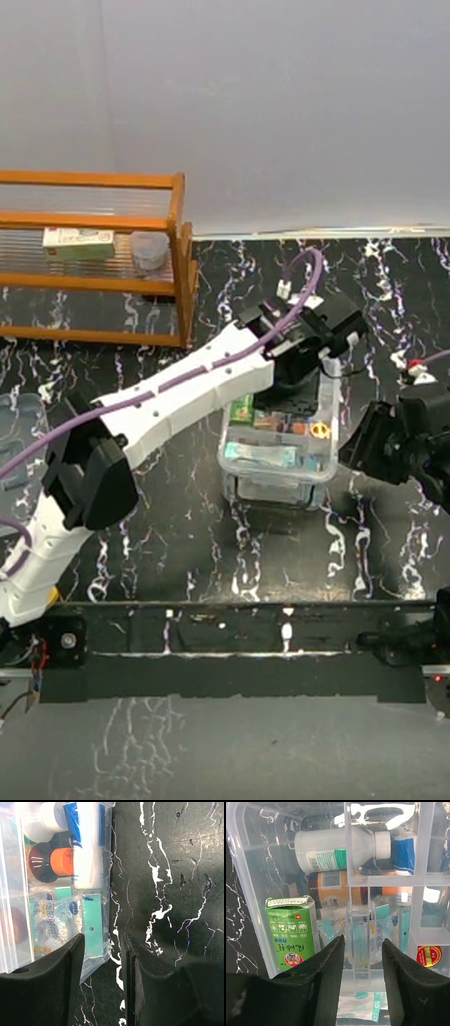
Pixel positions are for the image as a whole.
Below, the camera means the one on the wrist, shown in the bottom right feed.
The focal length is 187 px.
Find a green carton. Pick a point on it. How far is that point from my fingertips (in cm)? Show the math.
Where the fingertips would meet: at (362, 940), depth: about 14.9 cm
Green carton: at (292, 937), depth: about 14.1 cm
Forward = object depth - fingertip depth = 14.1 - 14.9 = -0.8 cm
Right of the fingertips: about -5.3 cm
Down from the fingertips: about -0.3 cm
Total distance = sqrt(forward^2 + right^2 + down^2) = sqrt((-0.8)^2 + (-5.3)^2 + (-0.3)^2) = 5.4 cm
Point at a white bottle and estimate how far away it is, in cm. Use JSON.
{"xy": [326, 849], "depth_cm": 19.2}
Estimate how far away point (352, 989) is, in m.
0.174
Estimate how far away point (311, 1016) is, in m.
0.065
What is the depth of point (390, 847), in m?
0.196
